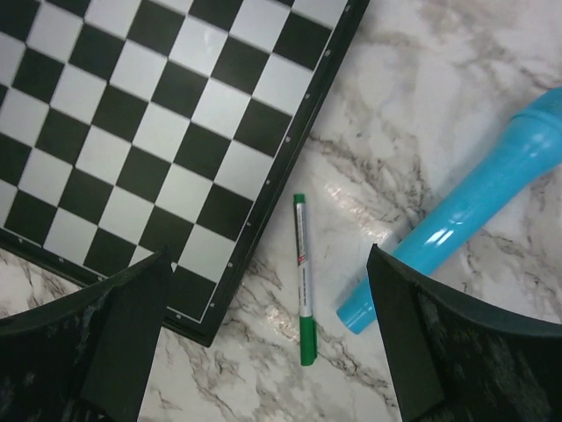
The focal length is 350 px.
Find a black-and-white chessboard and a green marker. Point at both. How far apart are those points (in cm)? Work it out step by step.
Black-and-white chessboard: at (156, 118), depth ≈ 26.5 cm
Green marker: at (309, 352), depth ≈ 28.4 cm
Offset across the image ≈ 22.2 cm
Depth offset = 28.4 - 26.5 = 1.9 cm
Total distance = √(offset across the image² + depth offset²) = √(22.2² + 1.9²) = 22.3 cm
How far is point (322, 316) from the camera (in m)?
0.291
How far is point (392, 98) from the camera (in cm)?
27.7
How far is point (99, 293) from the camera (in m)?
0.092
